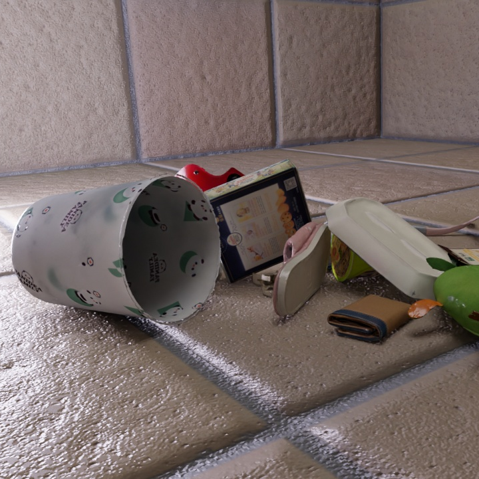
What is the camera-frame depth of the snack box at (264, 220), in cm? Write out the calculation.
Edges: (220, 244), (308, 208)
True span parallel to the image plane ~ 17.1 cm
Span in the image = sqrt((308 - 220)**2 + (244 - 208)**2) = 95 px
Focal length ~ 610 px
Distance = focal length * true span / span in the image = 610 * 17.1 / 95 = 109.8 cm
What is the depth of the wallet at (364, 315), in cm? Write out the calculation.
Edges: (339, 336), (407, 303)
True span parallel to the image plane ~ 11.1 cm
Span in the image = sqrt((407 - 339)**2 + (336 - 303)**2) = 76 px
Distance = focal length * true span / span in the image = 610 * 11.1 / 76 = 89.1 cm
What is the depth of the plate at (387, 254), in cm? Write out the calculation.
Edges: (326, 210), (434, 297)
True span parallel to the image plane ~ 23.9 cm
Span in the image = sqrt((434 - 326)**2 + (297 - 210)**2) = 139 px
Distance = focal length * true span / span in the image = 610 * 23.9 / 139 = 104.9 cm
